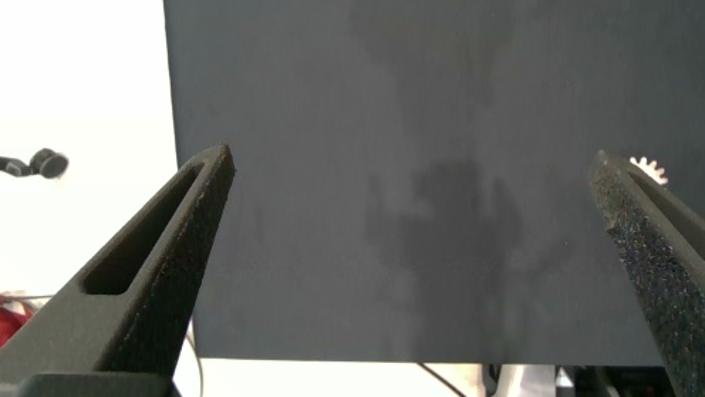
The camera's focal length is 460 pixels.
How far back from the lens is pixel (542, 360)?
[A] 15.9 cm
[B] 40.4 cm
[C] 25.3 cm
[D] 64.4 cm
B
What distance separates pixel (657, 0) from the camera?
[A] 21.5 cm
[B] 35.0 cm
B
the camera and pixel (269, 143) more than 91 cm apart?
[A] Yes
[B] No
B
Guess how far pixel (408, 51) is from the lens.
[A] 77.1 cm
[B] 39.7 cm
B
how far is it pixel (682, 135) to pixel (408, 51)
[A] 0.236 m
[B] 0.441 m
A
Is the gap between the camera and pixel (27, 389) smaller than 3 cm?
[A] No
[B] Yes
A
